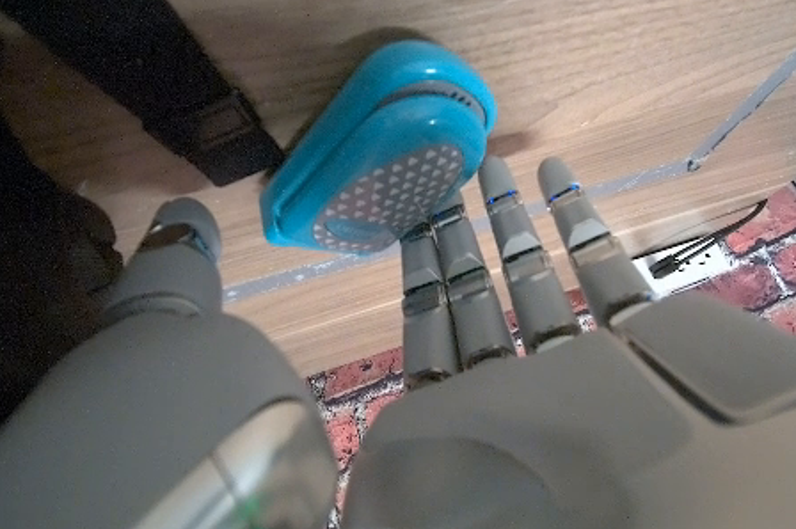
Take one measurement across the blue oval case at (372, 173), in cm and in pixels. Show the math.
Real size ≈ 8.2 cm
Edge pixels: (312, 249), (463, 61)
Size in pixels = √((463 − 312)² + (249 − 61)²) = 241 px
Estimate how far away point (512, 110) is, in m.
0.165
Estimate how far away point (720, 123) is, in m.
0.239
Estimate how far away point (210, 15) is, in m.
0.096
